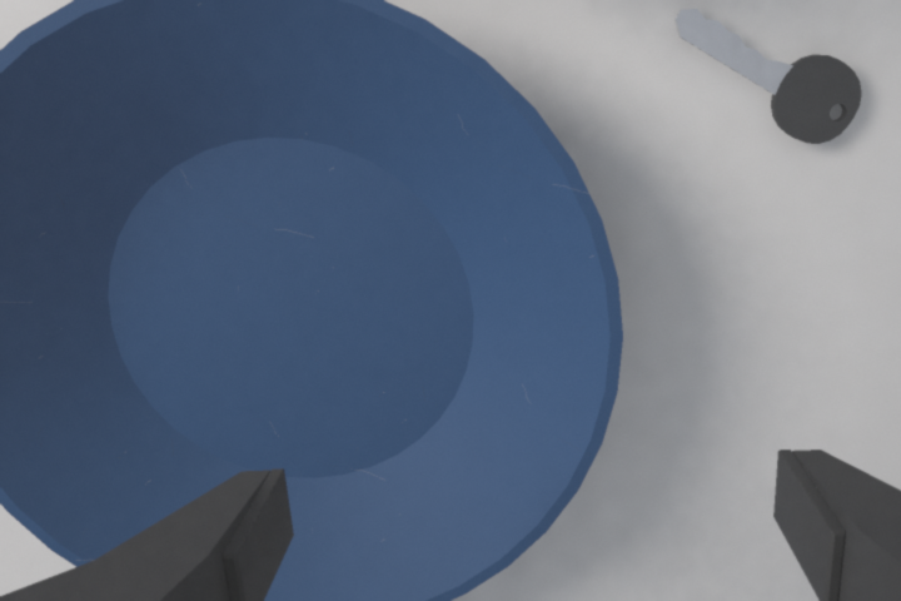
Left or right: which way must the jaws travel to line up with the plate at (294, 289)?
Left
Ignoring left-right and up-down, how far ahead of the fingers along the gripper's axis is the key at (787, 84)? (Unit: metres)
Approx. 0.06 m
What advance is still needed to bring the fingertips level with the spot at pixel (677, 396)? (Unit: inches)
Approx. 3 in
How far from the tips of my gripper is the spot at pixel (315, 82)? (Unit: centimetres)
Approx. 10 cm
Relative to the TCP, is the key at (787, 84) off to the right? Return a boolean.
True
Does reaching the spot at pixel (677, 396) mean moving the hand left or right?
Right
